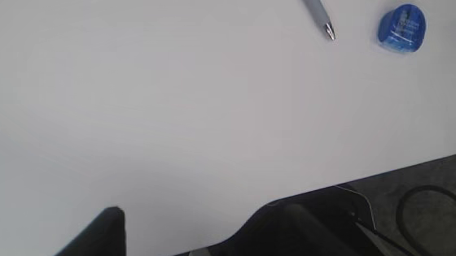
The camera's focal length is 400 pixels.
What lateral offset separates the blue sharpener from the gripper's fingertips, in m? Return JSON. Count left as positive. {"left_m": -0.182}
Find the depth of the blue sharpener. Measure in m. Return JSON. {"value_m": 0.364}
